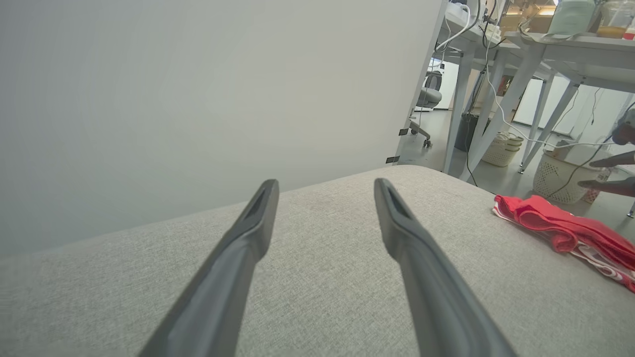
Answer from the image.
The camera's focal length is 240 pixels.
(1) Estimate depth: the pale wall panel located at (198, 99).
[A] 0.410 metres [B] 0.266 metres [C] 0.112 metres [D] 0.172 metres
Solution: [A] 0.410 metres
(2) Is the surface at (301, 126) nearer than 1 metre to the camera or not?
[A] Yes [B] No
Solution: [A] Yes
